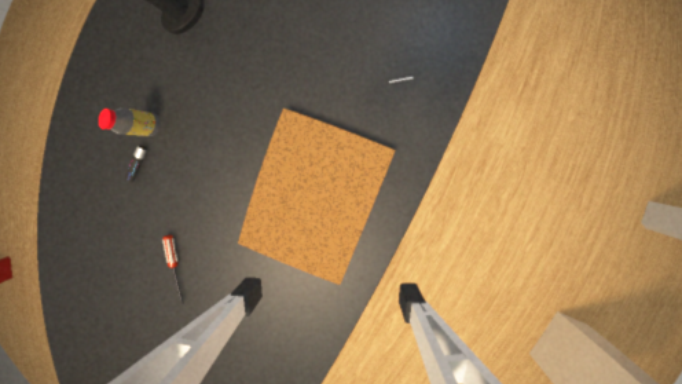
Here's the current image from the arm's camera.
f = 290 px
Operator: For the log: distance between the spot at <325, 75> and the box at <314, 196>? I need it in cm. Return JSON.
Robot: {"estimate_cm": 18.8}
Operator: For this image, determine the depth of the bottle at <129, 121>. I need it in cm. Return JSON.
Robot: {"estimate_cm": 37.2}
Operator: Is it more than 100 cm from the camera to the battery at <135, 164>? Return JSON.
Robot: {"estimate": false}
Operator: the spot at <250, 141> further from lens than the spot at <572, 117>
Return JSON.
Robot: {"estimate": false}
